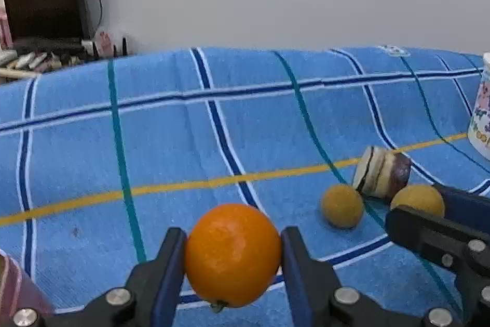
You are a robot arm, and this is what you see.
Q: To slide the blue checked cloth near (64, 169) away from the centre of the photo, which side of it should I push, left or right?
A: right
Q: If the robot grabbed at the view's centre and missed the blue checked cloth near (64, 169), on which side of the blue checked cloth near (64, 169) did that attempt land, left or right?
A: right
